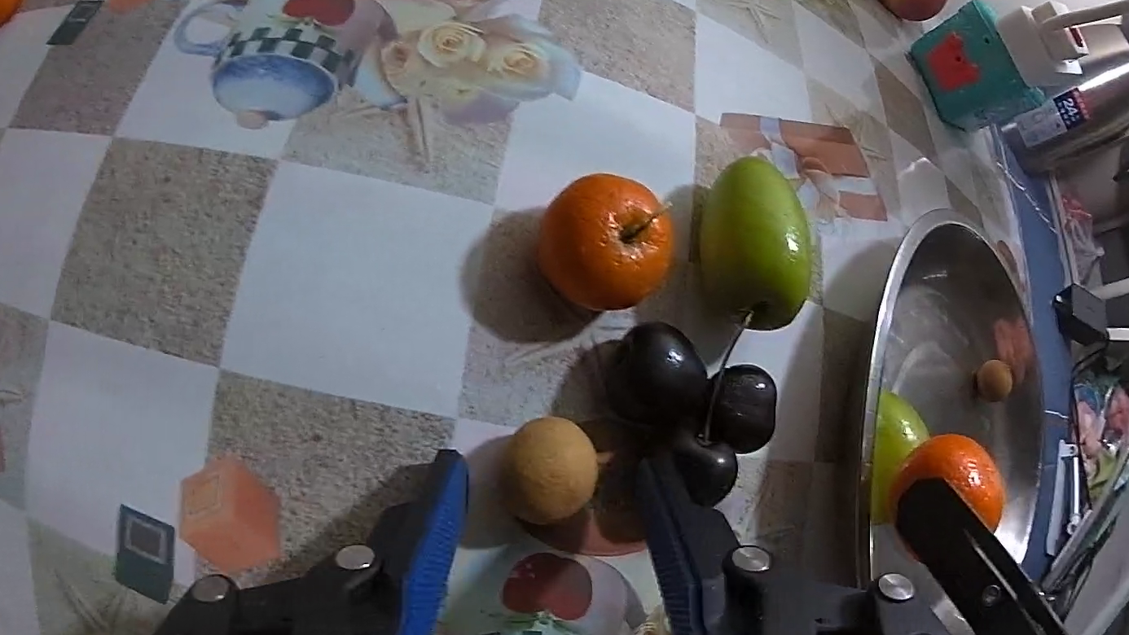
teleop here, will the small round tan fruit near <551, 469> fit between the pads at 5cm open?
Yep.

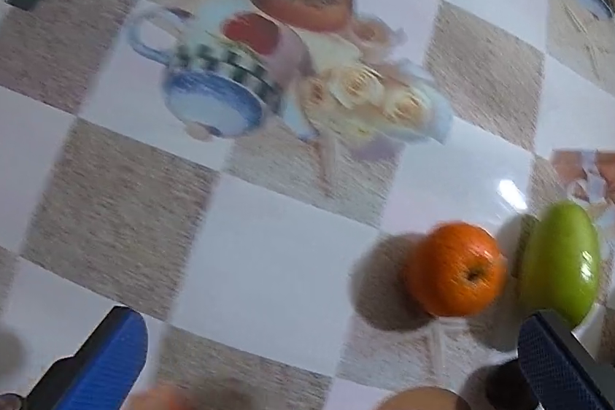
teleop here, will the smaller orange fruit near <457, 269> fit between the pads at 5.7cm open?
Yep.

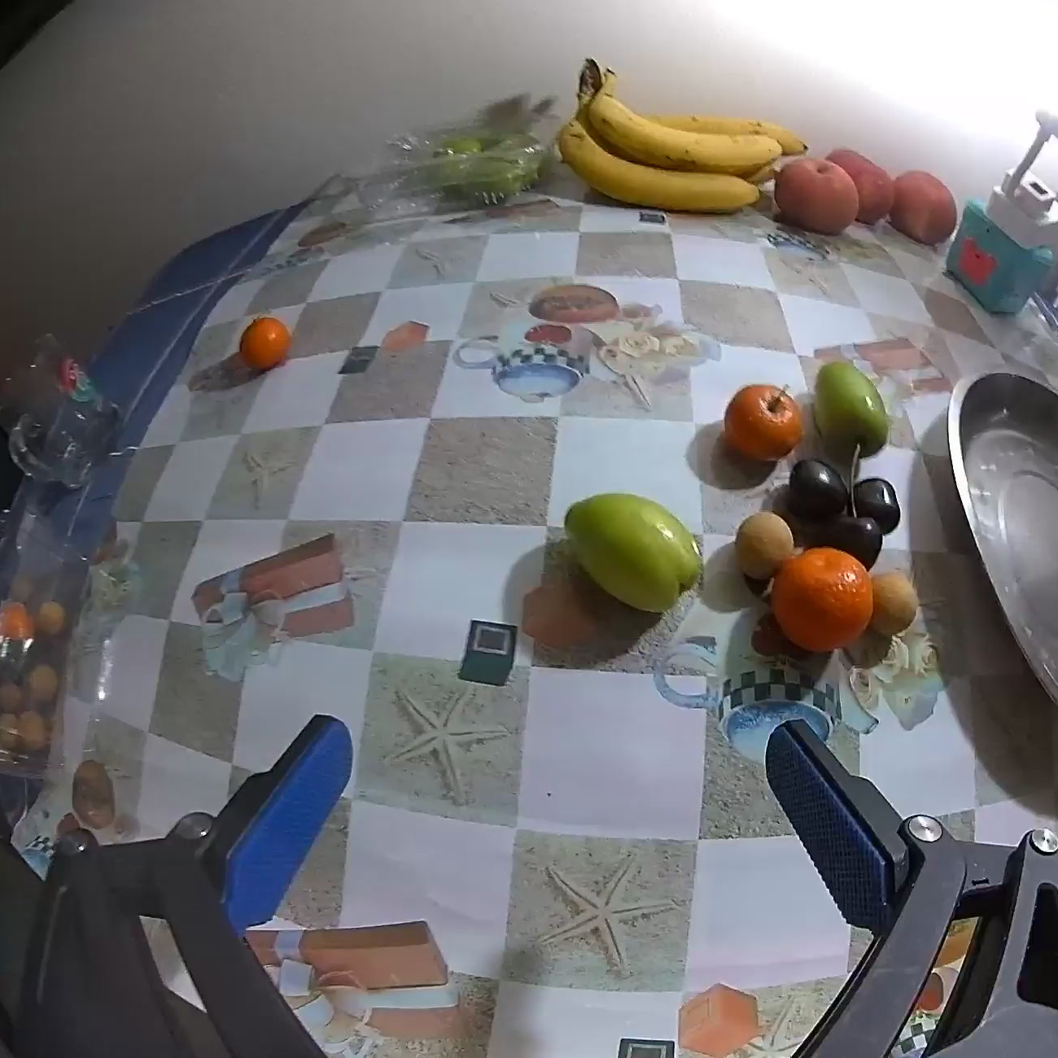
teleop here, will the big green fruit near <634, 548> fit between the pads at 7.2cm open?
Yep.

